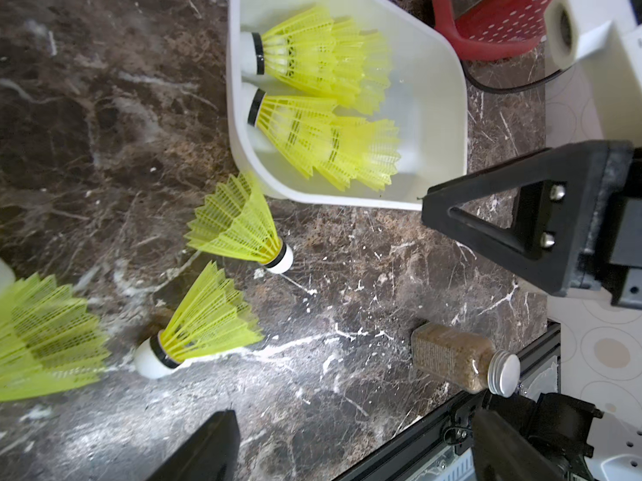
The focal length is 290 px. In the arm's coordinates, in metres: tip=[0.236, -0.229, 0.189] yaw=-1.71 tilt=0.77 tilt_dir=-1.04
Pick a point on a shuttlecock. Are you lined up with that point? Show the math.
Shuttlecock: pixel (211, 326)
Where the gripper would land if lowered vertically: (240, 336)
Offset right in the picture ≈ -0.016 m
Offset up in the picture ≈ 0.008 m
Picture right, in the arm's axes = (cos(yaw), sin(yaw)) = (cos(-1.71), sin(-1.71)) = (-0.139, -0.990)
Picture up, in the arm's axes = (-sin(yaw), cos(yaw)) = (0.990, -0.139)
Move = offset right × picture right + offset up × picture up = -0.016 × (-0.139, -0.990) + 0.008 × (0.990, -0.139) = (0.010, 0.015) m
Target = tip + move = (0.236, -0.229) + (0.010, 0.015) = (0.246, -0.214) m
Distance to move = √(0.010² + 0.015²) = 0.018 m
Lined up (within 0.02 m)? 0.018 < 0.02, so yes
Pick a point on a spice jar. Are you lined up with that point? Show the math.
Spice jar: pixel (460, 356)
Where the gripper would land if lowered vertically: (240, 336)
Offset right in the picture ≈ 0.225 m
Offset up in the picture ≈ -0.055 m
Picture right, in the arm's axes = (cos(yaw), sin(yaw)) = (cos(-1.71), sin(-1.71)) = (-0.139, -0.990)
Picture up, in the arm's axes = (-sin(yaw), cos(yaw)) = (0.990, -0.139)
Move = offset right × picture right + offset up × picture up = 0.225 × (-0.139, -0.990) + (-0.055) × (0.990, -0.139) = (-0.086, -0.215) m
Target = tip + move = (0.236, -0.229) + (-0.086, -0.215) = (0.150, -0.444) m
Distance to move = √((-0.086)² + (-0.215)²) = 0.232 m
Lined up (within 0.02 m)? 0.232 ≥ 0.02, so no
